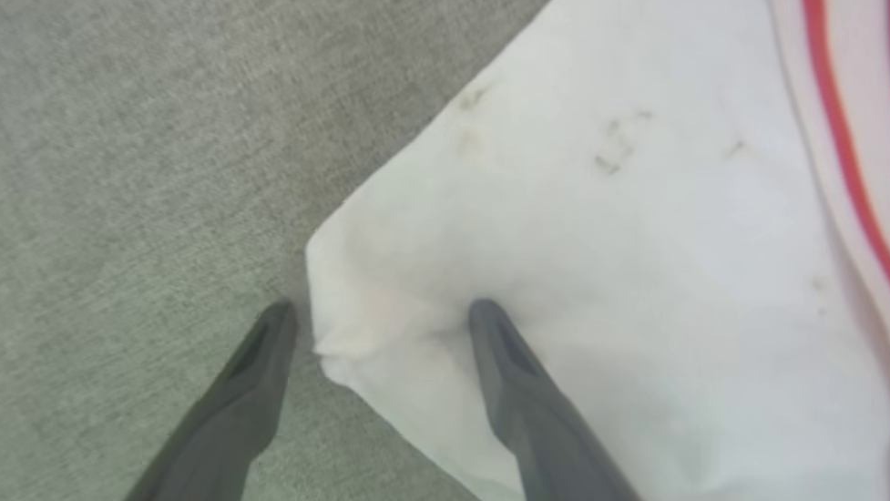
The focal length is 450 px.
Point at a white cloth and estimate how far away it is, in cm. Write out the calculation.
Location: (597, 198)
Endpoints: (361, 395), (832, 238)
Size in the image = √((832 - 361)² + (395 - 238)²) = 496 px
Physical size ≈ 10.7 cm
Distance = focal length × physical size / size in the image = 450 × 10.7 / 496 = 9.7 cm
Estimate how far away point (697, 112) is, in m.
0.09
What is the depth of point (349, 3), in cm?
8.7
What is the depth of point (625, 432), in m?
0.10
